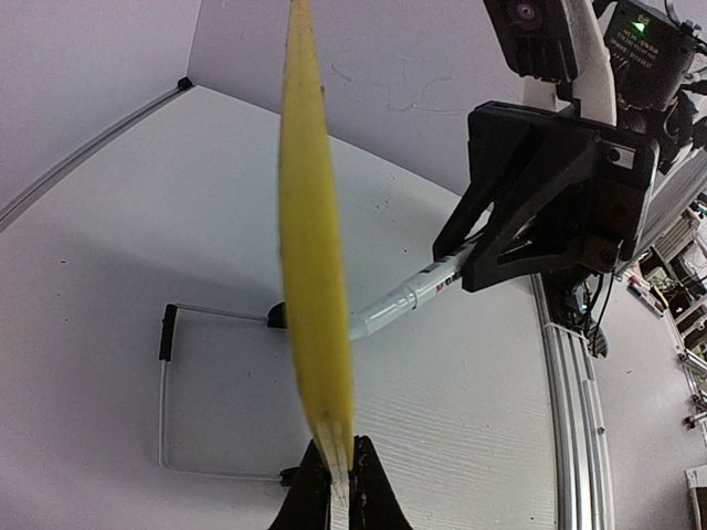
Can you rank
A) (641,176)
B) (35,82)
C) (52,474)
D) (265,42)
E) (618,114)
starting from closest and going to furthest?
(641,176) < (618,114) < (52,474) < (35,82) < (265,42)

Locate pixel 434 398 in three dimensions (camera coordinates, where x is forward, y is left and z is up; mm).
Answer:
(375, -97, -149)

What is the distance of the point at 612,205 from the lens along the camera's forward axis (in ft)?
0.484

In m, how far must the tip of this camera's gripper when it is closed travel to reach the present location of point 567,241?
0.134

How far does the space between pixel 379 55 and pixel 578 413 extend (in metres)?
0.642

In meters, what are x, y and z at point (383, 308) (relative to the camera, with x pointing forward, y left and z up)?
(0.117, -0.012, -0.016)

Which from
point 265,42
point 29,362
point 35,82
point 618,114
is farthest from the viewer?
point 265,42

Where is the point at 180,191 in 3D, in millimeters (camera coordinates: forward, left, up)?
(444, 208, 85)

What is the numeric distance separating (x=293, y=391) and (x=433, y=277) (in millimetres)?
245

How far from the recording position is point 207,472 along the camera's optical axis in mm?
252

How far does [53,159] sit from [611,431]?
891mm

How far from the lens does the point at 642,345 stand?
1.986ft

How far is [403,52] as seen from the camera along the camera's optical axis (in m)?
0.575

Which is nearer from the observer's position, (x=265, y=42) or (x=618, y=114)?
(x=618, y=114)

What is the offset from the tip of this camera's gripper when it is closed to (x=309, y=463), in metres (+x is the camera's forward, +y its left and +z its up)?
(-0.016, 0.008, 0.005)

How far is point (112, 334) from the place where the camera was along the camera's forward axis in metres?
0.295

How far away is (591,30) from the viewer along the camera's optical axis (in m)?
0.113

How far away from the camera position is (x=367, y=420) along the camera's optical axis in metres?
0.334

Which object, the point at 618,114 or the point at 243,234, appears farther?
the point at 243,234

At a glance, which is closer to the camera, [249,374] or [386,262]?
[249,374]

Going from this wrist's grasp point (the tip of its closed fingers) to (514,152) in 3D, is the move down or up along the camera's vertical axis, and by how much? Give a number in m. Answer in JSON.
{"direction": "up", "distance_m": 0.098}

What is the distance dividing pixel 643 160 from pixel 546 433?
387mm

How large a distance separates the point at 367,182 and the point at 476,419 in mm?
395

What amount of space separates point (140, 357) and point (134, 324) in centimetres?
3.5

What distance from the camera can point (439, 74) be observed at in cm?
58.6

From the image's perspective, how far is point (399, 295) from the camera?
0.393 ft

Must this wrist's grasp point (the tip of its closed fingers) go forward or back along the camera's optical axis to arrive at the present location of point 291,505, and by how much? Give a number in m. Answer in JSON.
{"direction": "back", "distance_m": 0.032}
